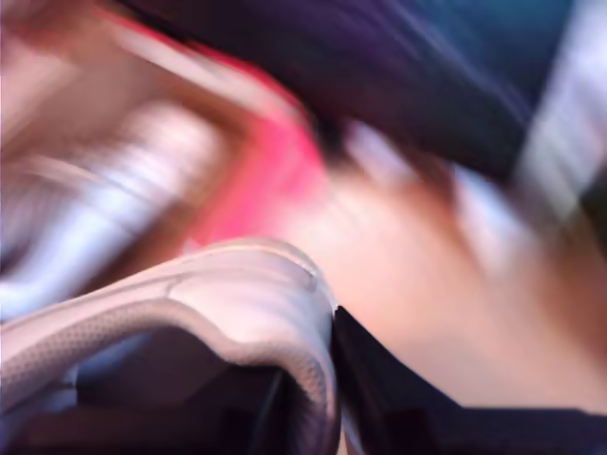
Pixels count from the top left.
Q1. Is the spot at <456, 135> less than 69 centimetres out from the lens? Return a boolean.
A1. True

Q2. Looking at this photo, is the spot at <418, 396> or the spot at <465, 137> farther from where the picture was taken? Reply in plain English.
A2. The farther one is the spot at <465, 137>.

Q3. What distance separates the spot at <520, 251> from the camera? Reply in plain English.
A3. Roughly 38.8 centimetres.

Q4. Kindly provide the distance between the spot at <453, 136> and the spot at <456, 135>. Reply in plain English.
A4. About 0.3 centimetres, straight-line.

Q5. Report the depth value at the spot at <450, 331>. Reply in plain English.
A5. The camera is 36.2 centimetres from the spot at <450, 331>.

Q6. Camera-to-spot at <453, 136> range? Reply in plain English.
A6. The camera is 30.0 centimetres from the spot at <453, 136>.

